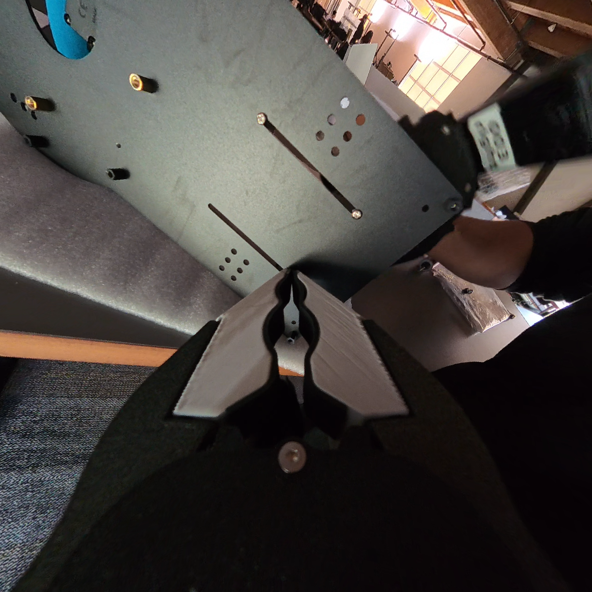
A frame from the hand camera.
What's the depth to pixel 382,316 in cm? -> Depth: 26.5 centimeters.
How far does pixel 31,520 lie from the point of view of this shot in cm? -> The depth is 73.1 centimeters.
Depth to pixel 211,551, please. (Unit: cm) -> I'd estimate 4.0 centimeters.
Which is farther away in this picture, pixel 98,163 or pixel 51,24? -> pixel 98,163
Is pixel 454,425 more remote from the camera than pixel 86,24? Write 1 for yes and 0 for no. -> 0
Distance, pixel 31,520 to pixel 454,425 in cm? -> I get 123.1 centimeters.
I'd like to know the distance between pixel 98,163 and pixel 86,24. (Unit: cm) -> ~6.5 centimeters
